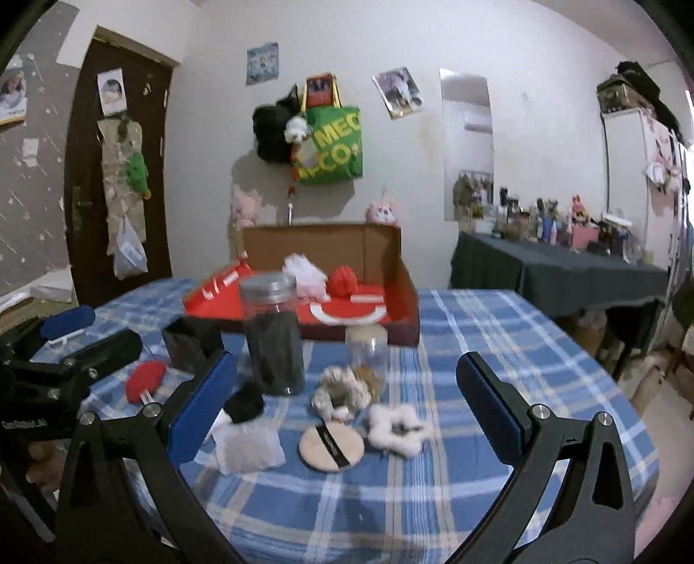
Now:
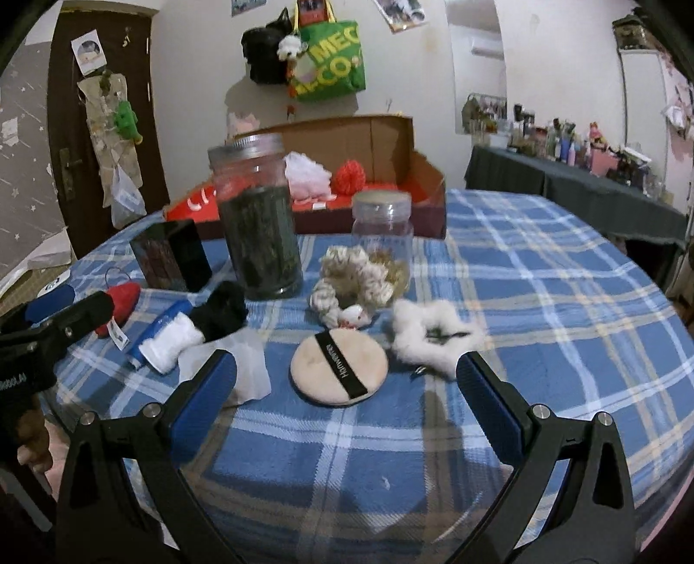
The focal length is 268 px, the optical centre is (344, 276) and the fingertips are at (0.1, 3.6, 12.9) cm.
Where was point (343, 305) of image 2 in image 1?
[335, 405]
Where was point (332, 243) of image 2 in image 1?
[329, 358]
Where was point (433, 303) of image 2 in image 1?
[399, 407]
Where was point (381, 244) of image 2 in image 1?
[365, 361]
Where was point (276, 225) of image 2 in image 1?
[289, 345]
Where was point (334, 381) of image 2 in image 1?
[328, 457]
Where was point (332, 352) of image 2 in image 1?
[327, 438]
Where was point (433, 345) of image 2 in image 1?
[395, 437]
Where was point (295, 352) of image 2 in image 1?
[301, 437]
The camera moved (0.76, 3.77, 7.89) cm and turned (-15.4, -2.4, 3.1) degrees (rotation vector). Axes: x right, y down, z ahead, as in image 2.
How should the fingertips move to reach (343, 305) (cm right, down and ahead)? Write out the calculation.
Match in image 1: (335, 405)
Lens distortion: too large to triangulate
Depth ≈ 18.2 cm
Right of the camera = (x - centre x) × depth / focal length = (343 - 344) × 18.2 / 268 = -0.1 cm
Down from the camera = (y - centre y) × depth / focal length = (305 - 276) × 18.2 / 268 = 2.0 cm
From the fingertips = (right, down, depth) - fingertips = (-0.1, 2.0, 18.2) - (0.1, 3.6, 12.9) = (-0.2, -1.6, 5.3) cm
Would closing now pinch that exact spot? no
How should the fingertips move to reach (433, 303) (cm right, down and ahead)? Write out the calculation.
Match in image 1: (399, 407)
Lens distortion: too large to triangulate
Depth ≈ 17.3 cm
Right of the camera ≈ 6.0 cm
Down from the camera ≈ 1.8 cm
From the fingertips = (right, down, depth) - fingertips = (6.0, 1.8, 17.3) - (0.1, 3.6, 12.9) = (5.9, -1.8, 4.4) cm
Would closing now pinch that exact spot? no
